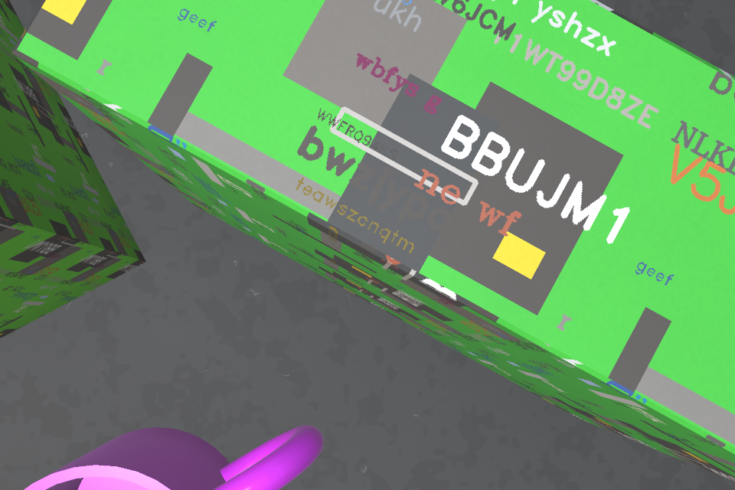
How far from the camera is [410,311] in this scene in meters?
0.30

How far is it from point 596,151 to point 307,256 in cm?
15.1

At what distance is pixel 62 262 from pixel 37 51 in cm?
15.1

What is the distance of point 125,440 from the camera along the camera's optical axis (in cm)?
36.2

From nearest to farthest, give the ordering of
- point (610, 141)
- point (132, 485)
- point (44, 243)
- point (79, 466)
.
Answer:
1. point (610, 141)
2. point (44, 243)
3. point (79, 466)
4. point (132, 485)

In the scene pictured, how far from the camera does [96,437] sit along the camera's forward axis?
15.84 inches

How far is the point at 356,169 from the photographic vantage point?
0.17m

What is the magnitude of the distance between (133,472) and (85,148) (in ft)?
0.48

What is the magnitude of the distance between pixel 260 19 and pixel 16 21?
25.3 centimetres

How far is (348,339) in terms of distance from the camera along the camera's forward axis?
40.7 cm

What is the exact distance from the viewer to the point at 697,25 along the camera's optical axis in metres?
0.42

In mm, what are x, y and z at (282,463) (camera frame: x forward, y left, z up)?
(319, 24, -62)

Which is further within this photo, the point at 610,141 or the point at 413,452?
the point at 413,452

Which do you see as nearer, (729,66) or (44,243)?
(44,243)

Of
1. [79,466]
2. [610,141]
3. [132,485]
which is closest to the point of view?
[610,141]

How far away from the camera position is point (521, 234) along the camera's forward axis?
17.5cm

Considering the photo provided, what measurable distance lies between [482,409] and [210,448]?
9.9 cm

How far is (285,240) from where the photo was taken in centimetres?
28.7

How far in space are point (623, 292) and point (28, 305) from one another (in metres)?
0.24

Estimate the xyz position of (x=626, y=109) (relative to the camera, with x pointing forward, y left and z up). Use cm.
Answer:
(17.7, -4.1, 2.1)

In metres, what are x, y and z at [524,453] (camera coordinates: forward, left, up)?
(0.407, -0.057, -0.076)

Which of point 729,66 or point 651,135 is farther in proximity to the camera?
point 729,66

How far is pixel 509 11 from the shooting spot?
0.18 m
